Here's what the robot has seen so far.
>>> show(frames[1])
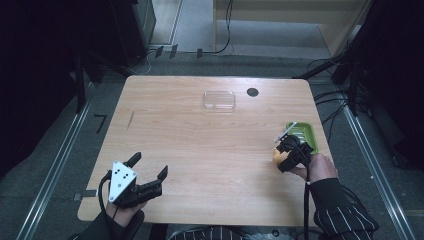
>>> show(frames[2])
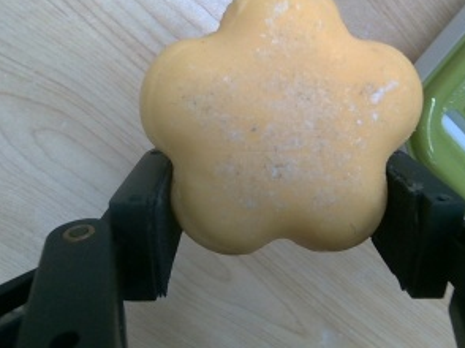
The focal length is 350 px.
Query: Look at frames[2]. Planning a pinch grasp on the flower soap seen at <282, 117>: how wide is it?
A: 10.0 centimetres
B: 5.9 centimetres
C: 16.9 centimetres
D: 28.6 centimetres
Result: B: 5.9 centimetres
